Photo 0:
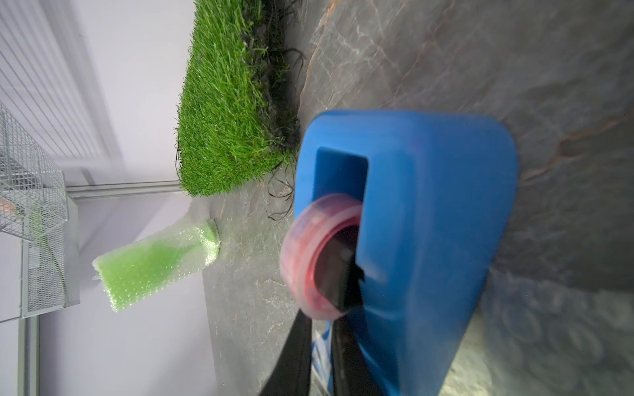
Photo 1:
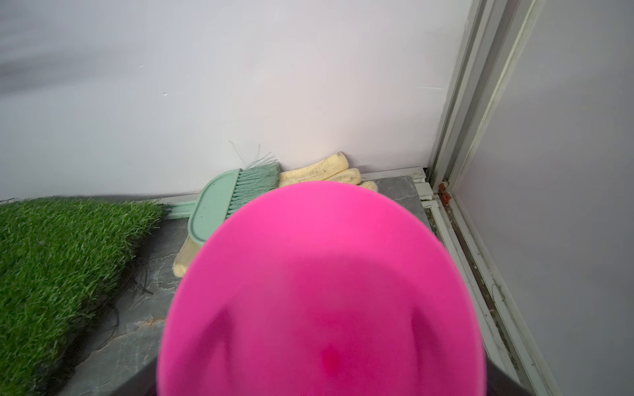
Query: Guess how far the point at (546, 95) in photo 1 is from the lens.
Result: 178 mm
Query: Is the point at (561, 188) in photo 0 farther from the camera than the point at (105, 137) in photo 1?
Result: nope
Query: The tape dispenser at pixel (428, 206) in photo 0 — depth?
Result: 49 mm
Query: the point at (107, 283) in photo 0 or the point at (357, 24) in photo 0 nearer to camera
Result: the point at (357, 24) in photo 0
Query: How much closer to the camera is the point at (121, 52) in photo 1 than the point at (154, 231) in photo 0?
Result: 507 mm
